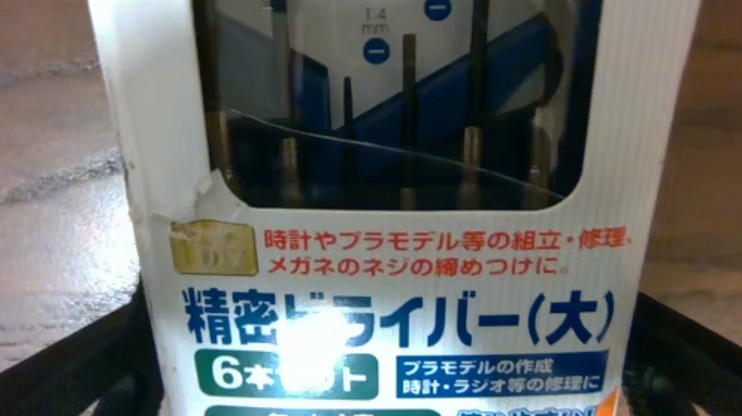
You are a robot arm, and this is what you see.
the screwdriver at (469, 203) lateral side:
Right.
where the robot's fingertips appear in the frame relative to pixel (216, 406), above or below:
Above.
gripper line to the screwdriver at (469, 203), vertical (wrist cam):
4 centimetres up.
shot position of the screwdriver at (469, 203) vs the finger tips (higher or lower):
Higher.
